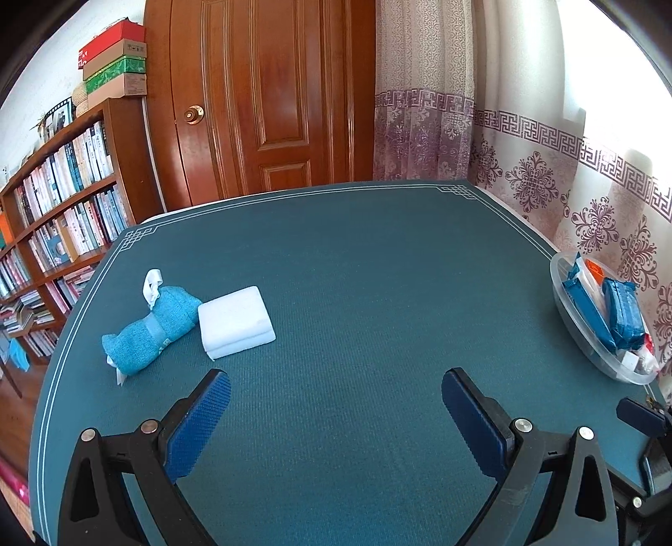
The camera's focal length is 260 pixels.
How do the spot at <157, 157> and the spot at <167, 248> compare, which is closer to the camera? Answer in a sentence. I'd say the spot at <167, 248>.
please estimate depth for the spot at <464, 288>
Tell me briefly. About 25.6 centimetres from the camera.
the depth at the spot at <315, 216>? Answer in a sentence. The spot at <315, 216> sits about 38.1 centimetres away.
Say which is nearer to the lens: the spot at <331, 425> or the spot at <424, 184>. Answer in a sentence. The spot at <331, 425> is in front.
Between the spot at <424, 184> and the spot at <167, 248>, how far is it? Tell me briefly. Looks like 49.0 centimetres.
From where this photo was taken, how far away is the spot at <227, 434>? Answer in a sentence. I'd say 14.3 centimetres.
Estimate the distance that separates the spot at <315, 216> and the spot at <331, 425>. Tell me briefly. Around 29.6 centimetres.
